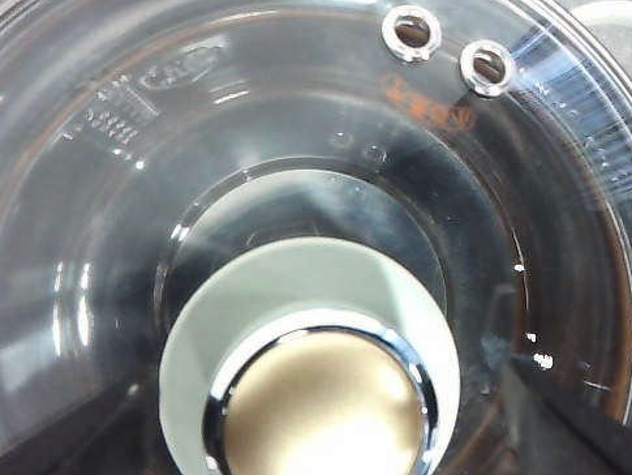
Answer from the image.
Give me the range from the camera to the spot at (472, 223). Report lengths in centimetres. Return JSON.

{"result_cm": 25.7}

Distance of the spot at (551, 209) from the lens? Report lengths in centimetres. Return JSON.

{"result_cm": 20.5}

The spot at (142, 174) or the spot at (402, 358), farther from camera? Return JSON.

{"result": "spot at (142, 174)"}

What's the range from the camera to the spot at (257, 368)? Report lengths in centimetres. Return JSON.

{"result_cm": 11.1}

Judge whether the spot at (168, 68) lies more than 43 cm away from the camera. Return JSON.

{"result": false}

Tell me how far into the scene the spot at (502, 76) sits, measured from the camera. Report lengths in centimetres. Return JSON.

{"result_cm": 16.3}

How far is the spot at (551, 209) located from the spot at (142, 174)? Report lengths in centimetres. Return JSON.

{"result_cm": 14.9}

